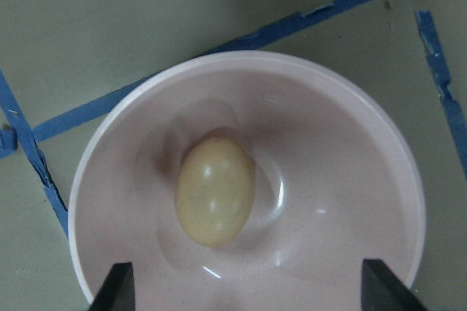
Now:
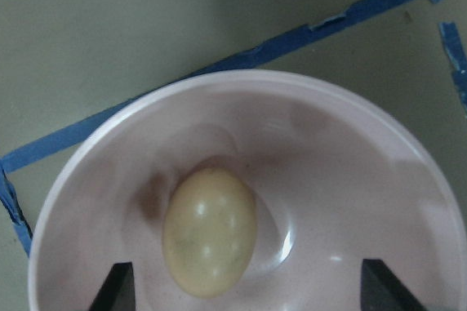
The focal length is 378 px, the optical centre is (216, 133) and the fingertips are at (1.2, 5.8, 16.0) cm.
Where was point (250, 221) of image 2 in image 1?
[249, 182]
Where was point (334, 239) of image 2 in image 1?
[320, 199]
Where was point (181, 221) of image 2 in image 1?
[191, 182]
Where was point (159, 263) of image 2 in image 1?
[171, 219]
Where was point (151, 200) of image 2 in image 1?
[165, 165]
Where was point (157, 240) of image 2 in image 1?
[169, 199]
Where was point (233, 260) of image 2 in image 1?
[235, 215]
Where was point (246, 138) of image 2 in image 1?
[245, 111]
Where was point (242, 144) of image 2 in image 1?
[242, 116]
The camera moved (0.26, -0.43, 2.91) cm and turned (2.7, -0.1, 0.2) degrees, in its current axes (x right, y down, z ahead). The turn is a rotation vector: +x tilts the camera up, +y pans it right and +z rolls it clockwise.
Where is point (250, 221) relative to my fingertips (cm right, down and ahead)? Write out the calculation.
Same point in image 1: (249, 182)
Lens distortion: small
With the camera's turn undone = (249, 182) rotated by (-2.7, 0.1, -0.2) degrees = (250, 200)
Shift in y = 200 − 221 = -21 px
Pixels from centre = 200 − 133 = 67 px
Depth = (focal length × move down − pixels from centre × move ahead) / shift = (378 × (-0.43) − 67 × 2.91) / (-21) = (-162.54 − 194.97) / (-21) = -357.51 / (-21) = 17.0 cm
Right of the camera = (x − centre x) × depth / focal length = (250 − 216) × 17.0 / 378 = 1.5 cm
Down from the camera = (y − centre y) × depth / focal length = (221 − 133) × 17.0 / 378 = 4.0 cm
Offset = (right, down, depth) − fingertips = (1.5, 4.0, 17.0) − (1.2, 5.8, 16.0) = (0.3, -1.8, 1.0) cm
Is that point where the fingertips would close? no
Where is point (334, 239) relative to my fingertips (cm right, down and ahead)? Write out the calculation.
Same point in image 1: (320, 199)
Lens distortion: small
With the camera's turn undone = (320, 199) rotated by (-2.7, 0.1, -0.2) degrees = (322, 217)
Shift in y = 217 − 239 = -22 px
Pixels from centre = 217 − 133 = 84 px
Depth = (focal length × move down − pixels from centre × move ahead) / shift = (378 × (-0.43) − 84 × 2.91) / (-22) = (-162.54 − 244.44) / (-22) = -406.98 / (-22) = 18.5 cm
Right of the camera = (x − centre x) × depth / focal length = (334 − 216) × 18.5 / 378 = 5.8 cm
Down from the camera = (y − centre y) × depth / focal length = (239 − 133) × 18.5 / 378 = 5.2 cm
Offset = (right, down, depth) − fingertips = (5.8, 5.2, 18.5) − (1.2, 5.8, 16.0) = (4.6, -0.6, 2.5) cm
Is that point where the fingertips would close? no
